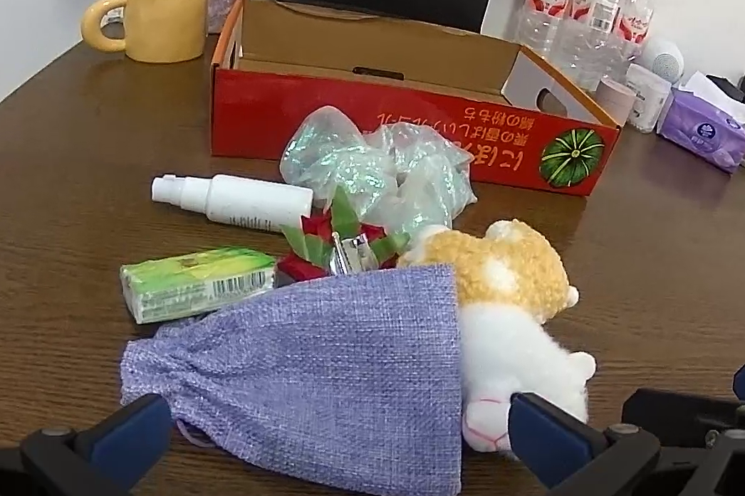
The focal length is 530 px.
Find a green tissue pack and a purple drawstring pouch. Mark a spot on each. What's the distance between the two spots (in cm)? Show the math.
Green tissue pack: at (201, 282), depth: about 22.4 cm
Purple drawstring pouch: at (331, 381), depth: about 21.2 cm
Offset in the image plane: about 6.9 cm
Depth offset = 22.4 - 21.2 = 1.2 cm
Straight-line distance = sqrt(offset in the image plane^2 + depth offset^2) = sqrt(6.9^2 + 1.2^2) = 7.0 cm
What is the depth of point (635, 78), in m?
0.633
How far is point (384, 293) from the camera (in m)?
0.211
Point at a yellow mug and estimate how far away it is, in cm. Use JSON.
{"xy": [165, 16], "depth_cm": 49.0}
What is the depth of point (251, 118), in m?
0.363
